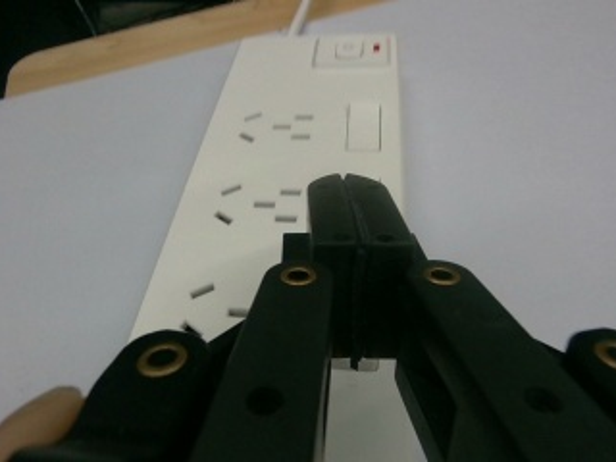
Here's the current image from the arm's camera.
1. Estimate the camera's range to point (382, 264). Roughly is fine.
84 millimeters
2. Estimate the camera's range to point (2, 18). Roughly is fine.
1154 millimeters
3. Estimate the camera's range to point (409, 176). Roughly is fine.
195 millimeters
